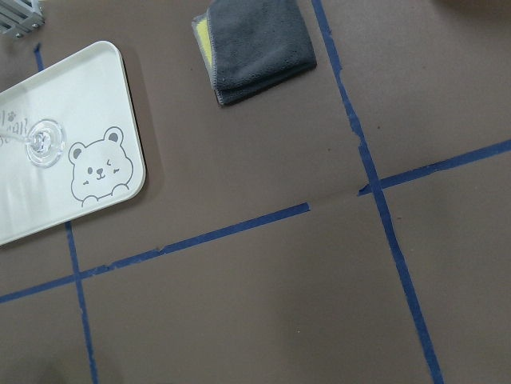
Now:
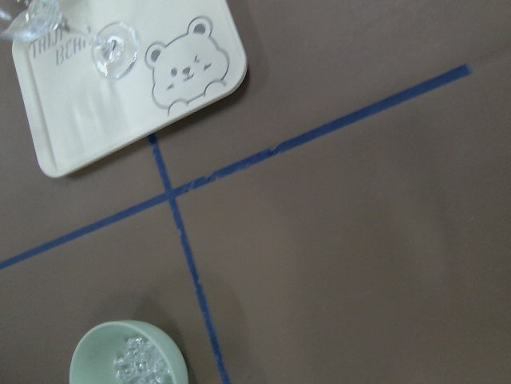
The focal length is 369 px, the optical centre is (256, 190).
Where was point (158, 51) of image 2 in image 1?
[79, 150]
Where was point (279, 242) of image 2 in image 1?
[158, 331]
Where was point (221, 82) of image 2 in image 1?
[125, 186]
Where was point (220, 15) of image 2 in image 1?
[130, 129]
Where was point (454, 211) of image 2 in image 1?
[290, 324]
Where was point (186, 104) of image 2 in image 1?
[96, 200]
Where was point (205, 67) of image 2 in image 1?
[114, 171]
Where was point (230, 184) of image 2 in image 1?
[125, 275]
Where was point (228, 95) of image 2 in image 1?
[129, 199]
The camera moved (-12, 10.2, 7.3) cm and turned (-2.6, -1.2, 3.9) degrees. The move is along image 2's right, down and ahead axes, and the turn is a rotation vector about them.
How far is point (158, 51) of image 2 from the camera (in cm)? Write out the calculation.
Match in image 1: (79, 150)
Lens distortion: small
Corrected for the turn = (79, 150) rotated by (2.6, 1.2, -3.9) degrees = (85, 145)
Disparity in y = 145 - 51 = 94 px
Pixels from centre = 145 - 190 = -45 px
Depth = (focal length · move down - pixels from centre · move ahead) / disparity = (369 · 10.2 - (-45) · 7.3) / 94 = (3763.8 - (-328.5)) / 94 = 4092.3 / 94 = 43.5 cm
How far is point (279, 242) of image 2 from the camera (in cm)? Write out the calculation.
Match in image 1: (158, 331)
Lens distortion: small
Corrected for the turn = (158, 331) rotated by (2.6, 1.2, -3.9) degrees = (177, 317)
Disparity in x = 177 - 279 = -102 px
Pixels from centre = 177 - 256 = -79 px
Depth = (focal length · move right - pixels from centre · move ahead) / disparity = (369 · (-12) - (-79) · 7.3) / (-102) = (-4428 - (-576.7)) / (-102) = -3851.3 / (-102) = 37.8 cm
